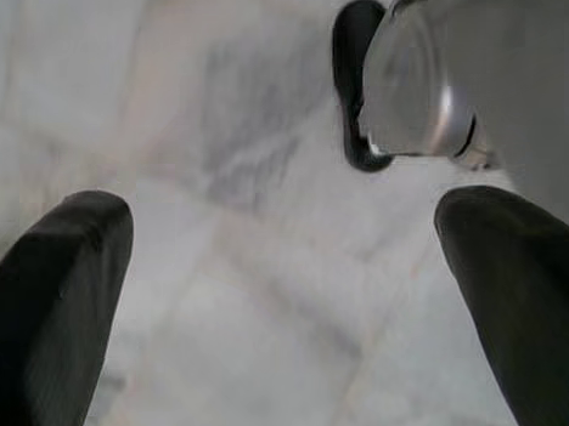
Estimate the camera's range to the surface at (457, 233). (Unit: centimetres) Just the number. 9.9
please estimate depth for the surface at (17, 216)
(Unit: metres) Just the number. 0.636
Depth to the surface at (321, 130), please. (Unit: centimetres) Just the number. 59.5
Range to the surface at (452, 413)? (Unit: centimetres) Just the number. 69.7
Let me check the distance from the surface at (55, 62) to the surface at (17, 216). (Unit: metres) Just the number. 0.210
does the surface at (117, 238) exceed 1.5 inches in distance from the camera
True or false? True
